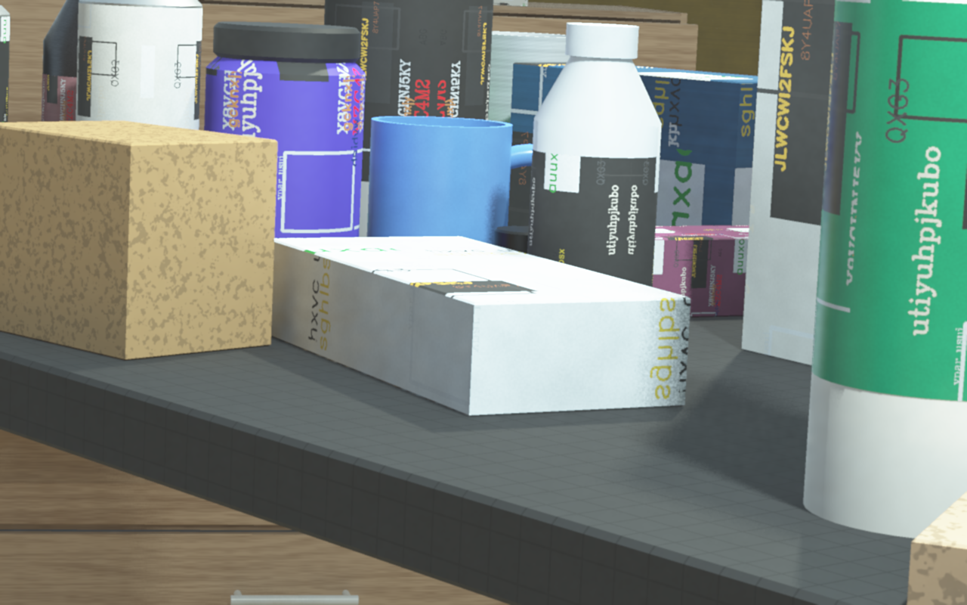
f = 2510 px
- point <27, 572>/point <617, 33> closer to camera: Point <617, 33>.
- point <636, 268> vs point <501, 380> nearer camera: Point <501, 380>.
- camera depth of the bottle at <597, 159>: 1024 mm.
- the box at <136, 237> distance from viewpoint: 940 mm.
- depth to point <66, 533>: 2781 mm.
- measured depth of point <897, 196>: 700 mm.
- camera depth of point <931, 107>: 692 mm.
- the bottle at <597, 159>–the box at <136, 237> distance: 199 mm.
